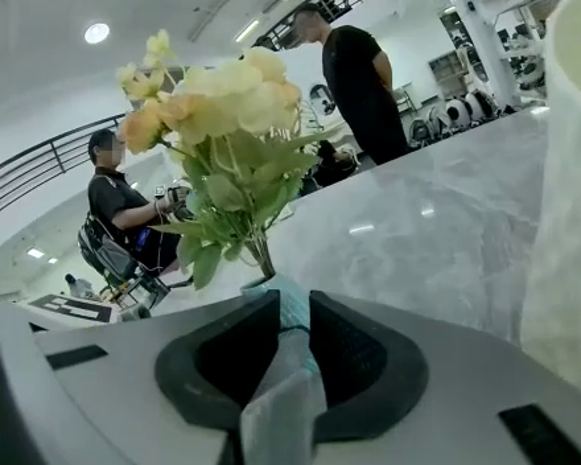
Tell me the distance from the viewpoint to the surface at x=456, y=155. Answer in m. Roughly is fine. about 0.34 metres
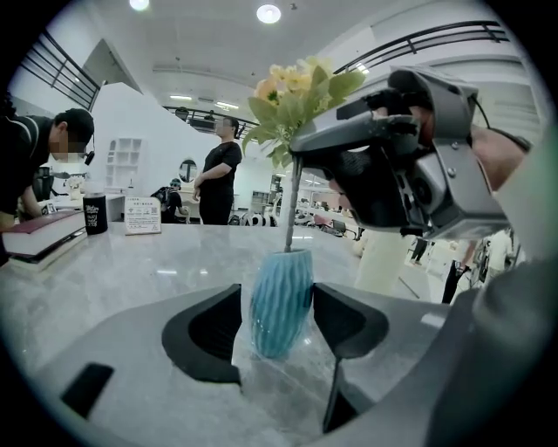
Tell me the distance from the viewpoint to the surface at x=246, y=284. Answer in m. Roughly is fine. about 0.22 metres
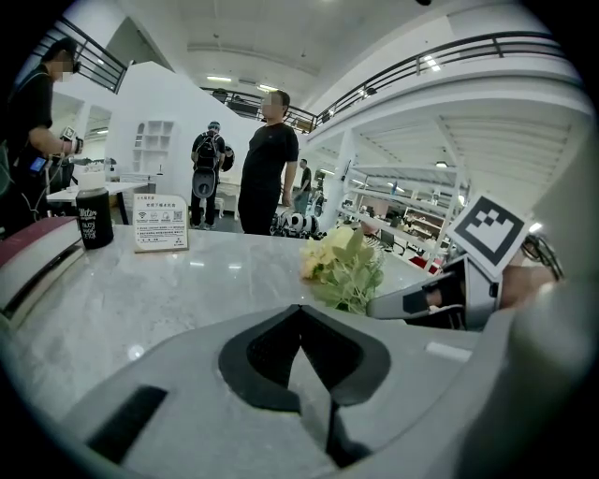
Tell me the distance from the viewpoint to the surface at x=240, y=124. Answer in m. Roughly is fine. about 2.55 metres
